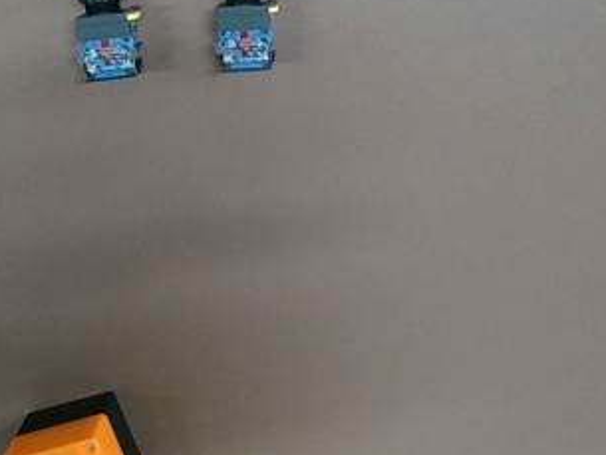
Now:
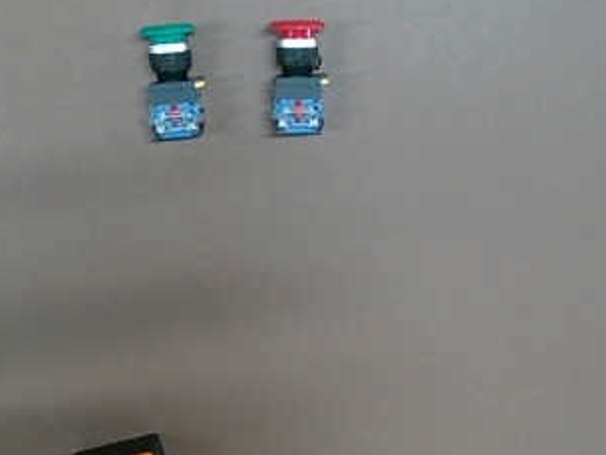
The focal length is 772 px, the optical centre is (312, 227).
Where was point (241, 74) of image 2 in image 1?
[180, 3]
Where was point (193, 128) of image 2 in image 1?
[129, 65]
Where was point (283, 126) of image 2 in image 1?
[228, 61]
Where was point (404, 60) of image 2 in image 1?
out of view
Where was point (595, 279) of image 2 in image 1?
[575, 219]
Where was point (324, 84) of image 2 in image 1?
[273, 12]
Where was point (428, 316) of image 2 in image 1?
[395, 263]
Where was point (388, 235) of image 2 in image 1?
[350, 177]
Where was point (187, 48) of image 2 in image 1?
out of view
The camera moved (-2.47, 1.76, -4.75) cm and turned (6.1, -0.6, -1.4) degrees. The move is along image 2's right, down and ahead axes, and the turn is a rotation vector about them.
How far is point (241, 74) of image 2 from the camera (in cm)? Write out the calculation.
In image 1: (180, 3)
Lens distortion: small
With the camera's turn undone = (180, 3) rotated by (-6.1, 0.6, 1.4) degrees = (196, 87)
Disparity in x = 196 - 241 = -45 px
Pixels from centre = 196 - 312 = -116 px
Depth = (focal length * move right - pixels from centre * move ahead) / disparity = (772 * (-2.47) - (-116) * (-4.75)) / (-45) = (-1906.84 - 551) / (-45) = -2457.84 / (-45) = 54.6 cm
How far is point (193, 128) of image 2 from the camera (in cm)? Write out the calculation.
In image 1: (129, 65)
Lens distortion: small
With the camera's turn undone = (129, 65) rotated by (-6.1, 0.6, 1.4) degrees = (143, 145)
Disparity in x = 143 - 193 = -50 px
Pixels from centre = 143 - 312 = -169 px
Depth = (focal length * move right - pixels from centre * move ahead) / disparity = (772 * (-2.47) - (-169) * (-4.75)) / (-50) = (-1906.84 - 802.75) / (-50) = -2709.59 / (-50) = 54.2 cm
